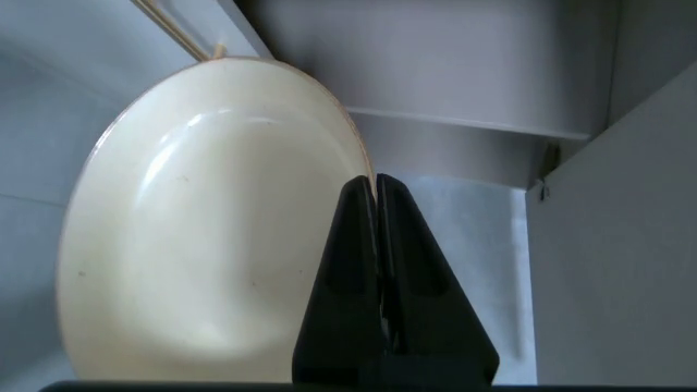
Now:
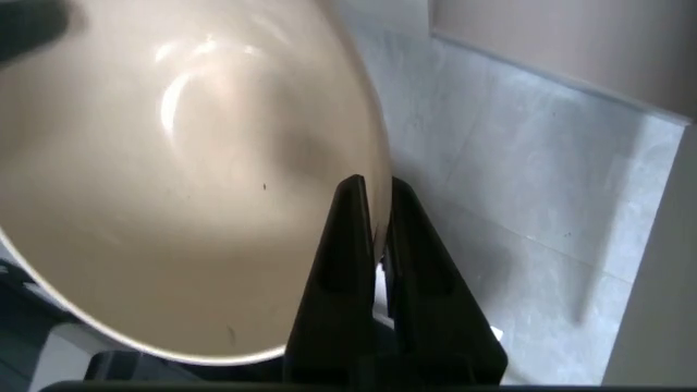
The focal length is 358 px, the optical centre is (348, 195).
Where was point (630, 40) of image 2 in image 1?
[475, 147]
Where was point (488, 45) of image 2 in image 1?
[391, 164]
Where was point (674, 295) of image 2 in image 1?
[545, 312]
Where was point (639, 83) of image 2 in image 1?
[492, 171]
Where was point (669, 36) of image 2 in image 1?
[496, 141]
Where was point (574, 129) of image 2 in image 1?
[469, 207]
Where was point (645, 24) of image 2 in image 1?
[480, 136]
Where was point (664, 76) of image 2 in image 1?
[504, 164]
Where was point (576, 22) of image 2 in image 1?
[440, 141]
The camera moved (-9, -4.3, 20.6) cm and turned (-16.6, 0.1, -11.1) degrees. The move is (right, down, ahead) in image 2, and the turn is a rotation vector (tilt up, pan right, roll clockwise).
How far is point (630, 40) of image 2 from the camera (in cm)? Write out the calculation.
Same point in image 1: (475, 147)
Lens distortion: small
Without the rotation = (475, 147) rotated by (16.6, -0.1, 11.1) degrees = (502, 63)
Parallax in x = 502 - 630 = -128 px
Pixels from centre = 502 - 348 = 154 px
Depth = (focal length * move right - pixels from centre * move ahead) / parallax = (358 * (-9) - 154 * 20.6) / (-128) = (-3222 - 3172.4) / (-128) = -6394.4 / (-128) = 50.0 cm
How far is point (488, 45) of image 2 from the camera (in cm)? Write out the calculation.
Same point in image 1: (391, 164)
Lens distortion: small
Without the rotation = (391, 164) rotated by (16.6, -0.1, 11.1) degrees = (409, 64)
Parallax in x = 409 - 488 = -79 px
Pixels from centre = 409 - 348 = 61 px
Depth = (focal length * move right - pixels from centre * move ahead) / parallax = (358 * (-9) - 61 * 20.6) / (-79) = (-3222 - 1256.6) / (-79) = -4478.6 / (-79) = 56.7 cm
